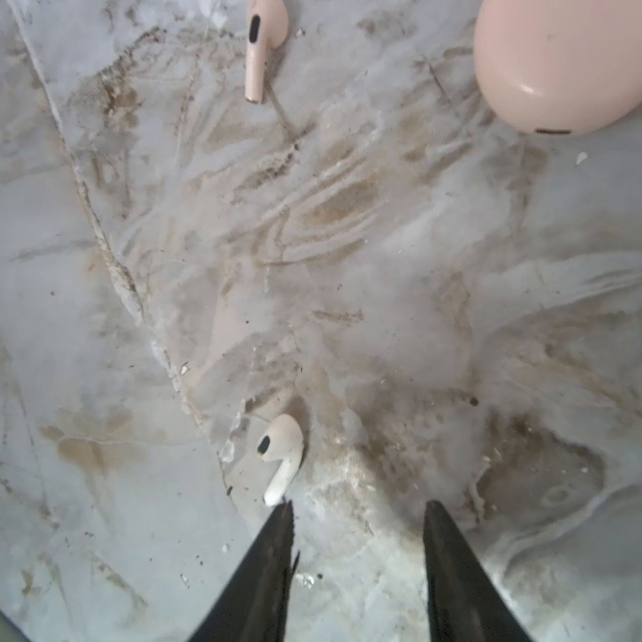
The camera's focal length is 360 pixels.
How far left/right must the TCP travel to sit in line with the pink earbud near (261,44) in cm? 3.1 to the left
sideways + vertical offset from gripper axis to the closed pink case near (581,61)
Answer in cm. 5.5 to the right / 10.0 up
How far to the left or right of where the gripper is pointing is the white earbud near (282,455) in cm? 2.6 to the left
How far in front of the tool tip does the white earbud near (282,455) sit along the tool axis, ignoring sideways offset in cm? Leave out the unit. 3.2
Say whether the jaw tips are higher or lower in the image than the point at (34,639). higher
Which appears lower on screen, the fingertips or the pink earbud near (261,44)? the fingertips
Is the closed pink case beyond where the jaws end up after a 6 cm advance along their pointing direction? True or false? false
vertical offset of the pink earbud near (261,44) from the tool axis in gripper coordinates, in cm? 11.0 up
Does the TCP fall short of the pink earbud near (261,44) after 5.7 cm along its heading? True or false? true
